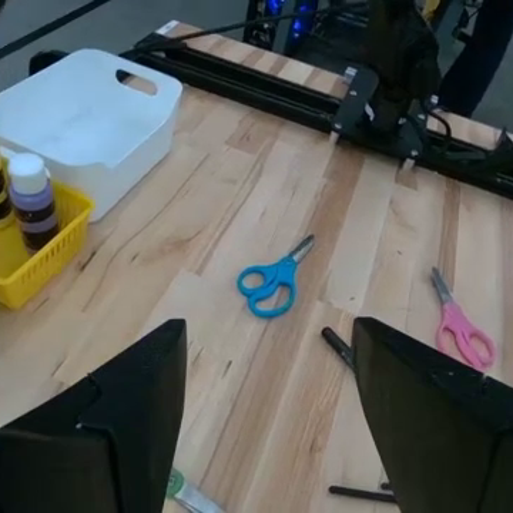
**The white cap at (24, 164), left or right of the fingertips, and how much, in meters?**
Left: 0.174 m

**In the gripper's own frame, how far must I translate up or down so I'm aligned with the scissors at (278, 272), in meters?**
Down: 0.111 m

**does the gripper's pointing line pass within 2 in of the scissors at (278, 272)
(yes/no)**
No

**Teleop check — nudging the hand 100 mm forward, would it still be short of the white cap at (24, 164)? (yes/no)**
Yes

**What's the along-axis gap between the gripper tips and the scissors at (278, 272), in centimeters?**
32.7 cm

